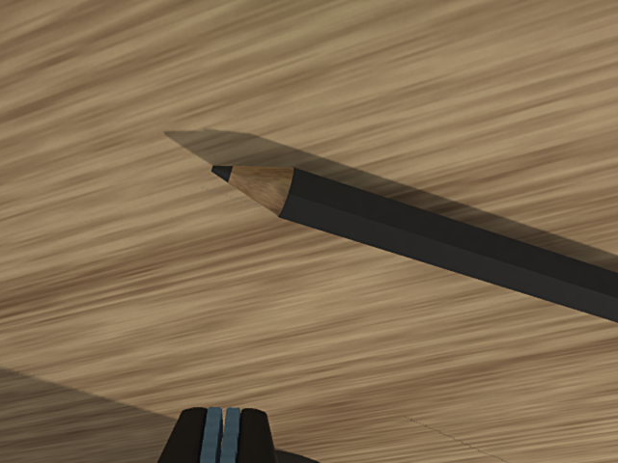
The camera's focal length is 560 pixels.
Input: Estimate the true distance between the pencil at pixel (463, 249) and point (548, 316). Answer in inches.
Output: 1.4 inches
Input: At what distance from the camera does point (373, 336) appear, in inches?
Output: 5.1 inches
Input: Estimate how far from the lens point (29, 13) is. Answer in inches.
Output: 3.4 inches
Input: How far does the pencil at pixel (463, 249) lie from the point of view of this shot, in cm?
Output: 10.1 centimeters
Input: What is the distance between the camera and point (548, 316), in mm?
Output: 123 millimeters
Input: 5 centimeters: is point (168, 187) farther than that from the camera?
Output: yes
